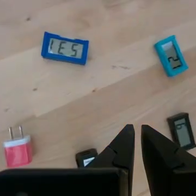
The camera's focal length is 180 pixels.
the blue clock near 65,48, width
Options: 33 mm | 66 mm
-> 33 mm
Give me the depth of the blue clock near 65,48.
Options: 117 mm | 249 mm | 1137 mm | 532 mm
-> 249 mm
